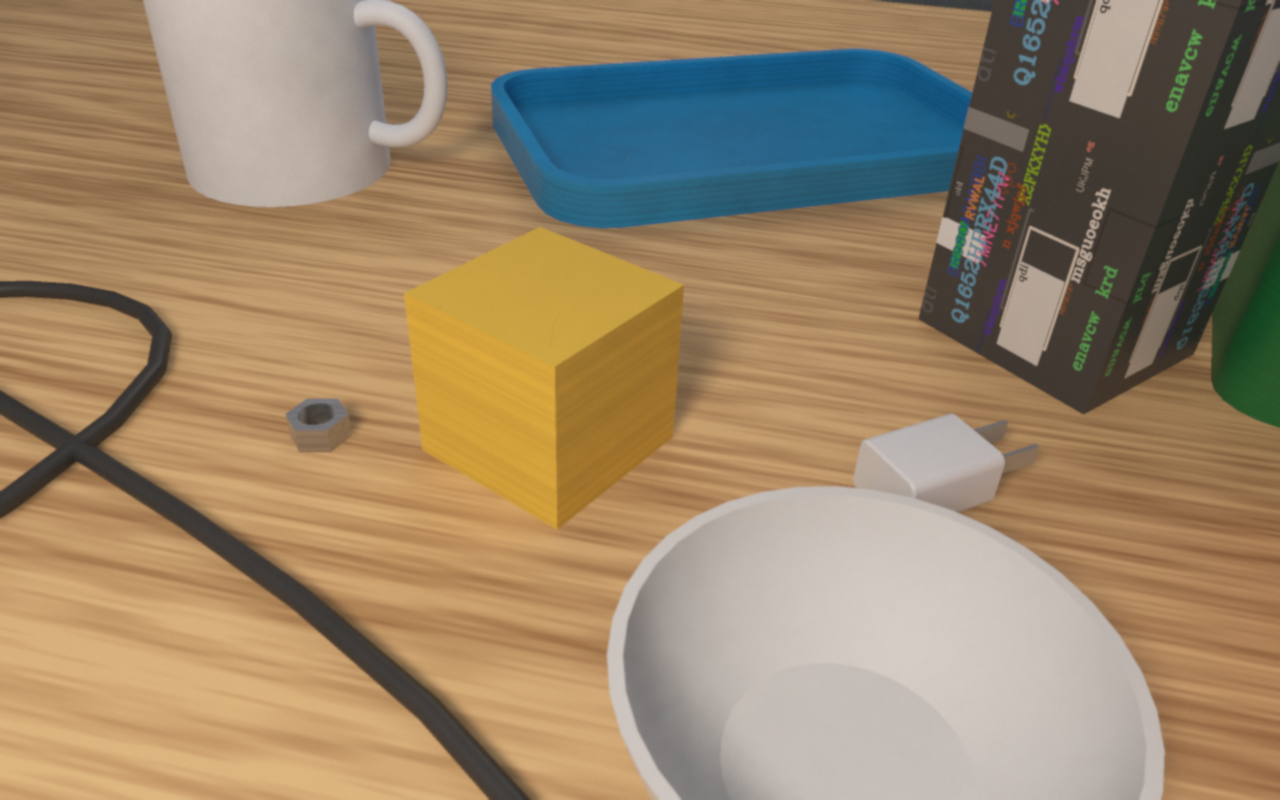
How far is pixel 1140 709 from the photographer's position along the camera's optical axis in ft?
0.59

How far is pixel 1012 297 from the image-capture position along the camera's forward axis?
1.077ft

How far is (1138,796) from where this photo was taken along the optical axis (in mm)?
167

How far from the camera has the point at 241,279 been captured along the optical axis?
37.2 centimetres

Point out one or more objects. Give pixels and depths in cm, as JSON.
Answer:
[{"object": "tray", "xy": [728, 132], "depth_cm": 50.9}, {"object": "plug", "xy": [939, 462], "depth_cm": 26.9}]

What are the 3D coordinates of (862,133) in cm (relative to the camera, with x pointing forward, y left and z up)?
(51.5, -11.7, 14.1)

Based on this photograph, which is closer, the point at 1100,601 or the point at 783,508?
the point at 783,508

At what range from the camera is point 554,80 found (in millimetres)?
530

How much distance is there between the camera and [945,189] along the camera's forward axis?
0.46m

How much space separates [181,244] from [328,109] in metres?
0.08

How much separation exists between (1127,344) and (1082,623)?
0.14 m

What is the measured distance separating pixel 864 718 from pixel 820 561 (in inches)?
1.43

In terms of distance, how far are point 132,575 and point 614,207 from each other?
0.24 metres

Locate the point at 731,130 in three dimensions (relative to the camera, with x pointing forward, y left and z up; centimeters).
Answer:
(51.1, -4.8, 14.1)

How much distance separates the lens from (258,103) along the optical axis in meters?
0.40

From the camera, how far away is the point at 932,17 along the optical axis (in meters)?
0.72

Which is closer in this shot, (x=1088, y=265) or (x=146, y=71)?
(x=1088, y=265)

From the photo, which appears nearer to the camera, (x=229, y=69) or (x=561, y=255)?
(x=561, y=255)
